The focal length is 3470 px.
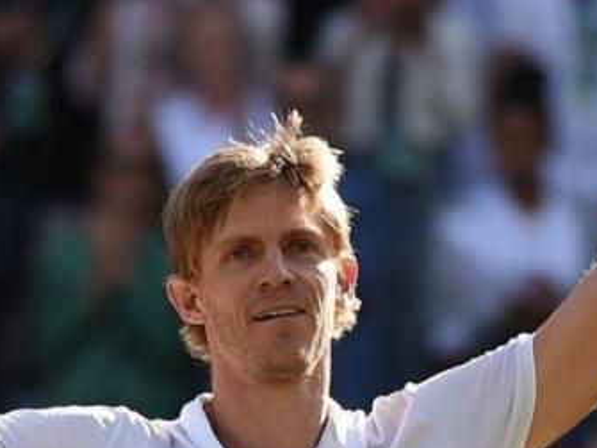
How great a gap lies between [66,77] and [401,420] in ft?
23.5

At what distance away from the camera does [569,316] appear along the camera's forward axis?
5.58m

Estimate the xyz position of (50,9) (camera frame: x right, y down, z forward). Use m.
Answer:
(-0.93, -0.80, 13.01)

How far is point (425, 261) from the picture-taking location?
1155cm

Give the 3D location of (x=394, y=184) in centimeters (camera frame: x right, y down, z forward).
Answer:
(32, -13, 1165)

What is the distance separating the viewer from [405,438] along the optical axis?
5.57m

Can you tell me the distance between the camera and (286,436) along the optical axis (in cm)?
557

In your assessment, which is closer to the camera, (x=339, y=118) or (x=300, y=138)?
(x=300, y=138)

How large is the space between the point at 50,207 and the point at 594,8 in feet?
6.84

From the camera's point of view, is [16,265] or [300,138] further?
[16,265]

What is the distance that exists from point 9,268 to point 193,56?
3.16ft

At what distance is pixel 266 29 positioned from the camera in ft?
40.1

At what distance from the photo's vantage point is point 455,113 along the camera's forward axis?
470 inches

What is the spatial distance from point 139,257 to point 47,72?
1480 millimetres

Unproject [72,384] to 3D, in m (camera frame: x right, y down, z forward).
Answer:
(-0.74, 0.53, 11.37)

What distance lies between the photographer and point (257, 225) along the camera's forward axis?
553cm

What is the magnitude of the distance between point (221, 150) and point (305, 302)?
0.30 m

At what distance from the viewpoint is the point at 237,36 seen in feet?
38.7

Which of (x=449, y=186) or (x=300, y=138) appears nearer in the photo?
(x=300, y=138)

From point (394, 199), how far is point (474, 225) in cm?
31

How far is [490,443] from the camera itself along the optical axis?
18.3 feet
